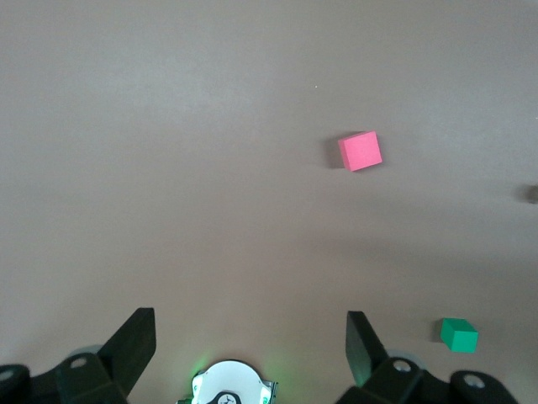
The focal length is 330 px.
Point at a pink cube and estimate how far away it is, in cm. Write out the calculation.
Position in the image: (359, 149)
Opposite edges: (342, 155), (378, 146)
Size in the image = √((378 − 342)² + (155 − 146)²) = 37 px
Real size ≈ 6.7 cm
Distance from the camera = focal length × real size / size in the image = 330 × 6.7 / 37 = 59.8 cm
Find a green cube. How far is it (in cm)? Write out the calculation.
Position in the image: (458, 334)
Opposite edges: (457, 351), (461, 319)
Size in the image = √((461 − 457)² + (351 − 319)²) = 32 px
Real size ≈ 6.9 cm
Distance from the camera = focal length × real size / size in the image = 330 × 6.9 / 32 = 71.2 cm
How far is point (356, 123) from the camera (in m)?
0.65
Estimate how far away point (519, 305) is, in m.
0.71
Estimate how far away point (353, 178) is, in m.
0.67
